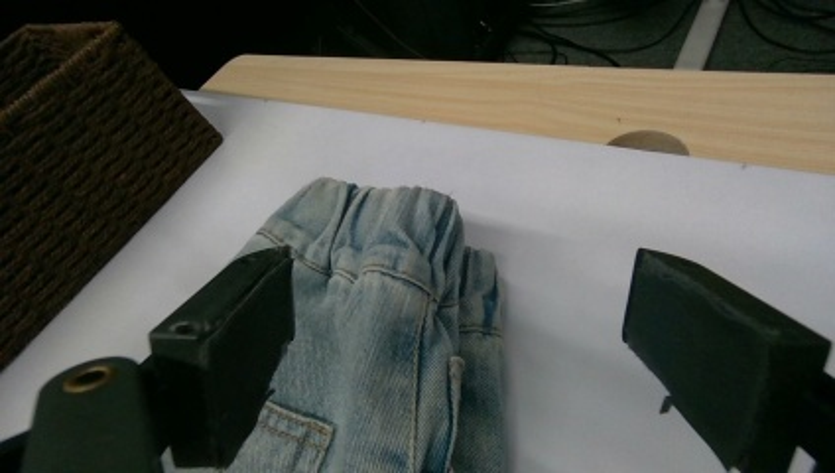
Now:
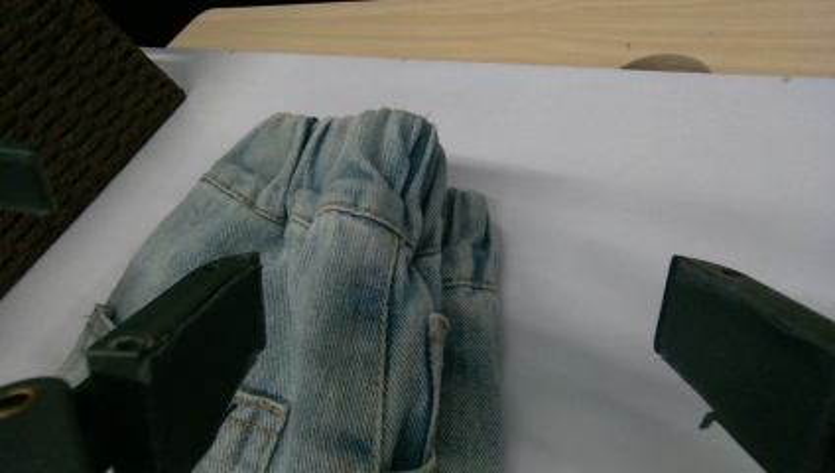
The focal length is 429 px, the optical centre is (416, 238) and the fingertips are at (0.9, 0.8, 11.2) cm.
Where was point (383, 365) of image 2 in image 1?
[415, 397]
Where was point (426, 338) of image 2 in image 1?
[447, 376]
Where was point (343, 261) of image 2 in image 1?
[386, 314]
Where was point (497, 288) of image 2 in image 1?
[502, 333]
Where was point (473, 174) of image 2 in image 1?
[484, 231]
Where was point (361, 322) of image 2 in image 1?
[398, 362]
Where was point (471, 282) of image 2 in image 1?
[482, 328]
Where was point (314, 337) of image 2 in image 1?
[363, 374]
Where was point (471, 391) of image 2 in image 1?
[480, 419]
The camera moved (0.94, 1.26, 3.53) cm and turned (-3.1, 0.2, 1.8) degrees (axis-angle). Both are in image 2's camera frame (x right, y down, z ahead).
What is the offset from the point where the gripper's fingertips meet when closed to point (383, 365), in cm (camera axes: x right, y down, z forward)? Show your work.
Match in image 1: (415, 397)
Lens distortion: small
Without the rotation = (415, 397) rotated by (3.1, -0.2, -1.8) degrees = (418, 371)
Shift in x = 418 - 383 = 35 px
Pixels from centre = 418 - 416 = 2 px
Depth = (focal length · move right - pixels from centre · move ahead) / shift = (429 · 0.94 - 2 · 3.53) / 35 = (403.26 - 7.06) / 35 = 396.2 / 35 = 11.3 cm
Right of the camera = (x - centre x) · depth / focal length = (383 - 416) · 11.3 / 429 = -0.9 cm
Down from the camera = (y - centre y) · depth / focal length = (365 - 238) · 11.3 / 429 = 3.3 cm
Offset = (right, down, depth) - fingertips = (-0.9, 3.3, 11.3) - (0.9, 0.8, 11.2) = (-1.8, 2.5, 0.1) cm
Is that point where the fingertips would close? no
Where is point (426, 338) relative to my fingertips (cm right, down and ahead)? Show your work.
Match in image 1: (447, 376)
Lens distortion: small
Without the rotation = (447, 376) rotated by (3.1, -0.2, -1.8) degrees = (449, 350)
Shift in x = 449 - 426 = 23 px
Pixels from centre = 449 - 416 = 33 px
Depth = (focal length · move right - pixels from centre · move ahead) / shift = (429 · 0.94 - 33 · 3.53) / 23 = (403.26 - 116.49) / 23 = 286.77 / 23 = 12.5 cm
Right of the camera = (x - centre x) · depth / focal length = (426 - 416) · 12.5 / 429 = 0.3 cm
Down from the camera = (y - centre y) · depth / focal length = (338 - 238) · 12.5 / 429 = 2.9 cm
Offset = (right, down, depth) - fingertips = (0.3, 2.9, 12.5) - (0.9, 0.8, 11.2) = (-0.6, 2.1, 1.3) cm
Is that point where the fingertips would close? no
